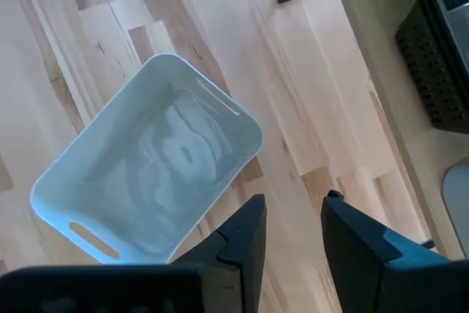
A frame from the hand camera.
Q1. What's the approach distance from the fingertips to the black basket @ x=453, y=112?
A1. Still 10.3 centimeters.

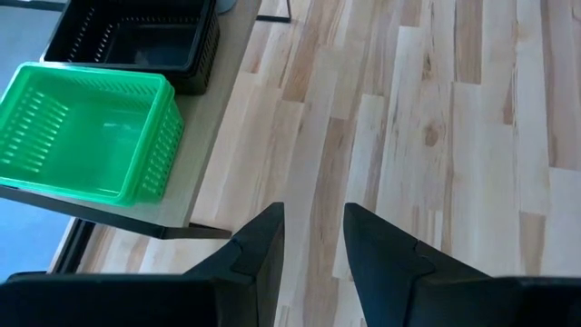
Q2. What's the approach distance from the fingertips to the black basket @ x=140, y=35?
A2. Still 30.8 centimeters.

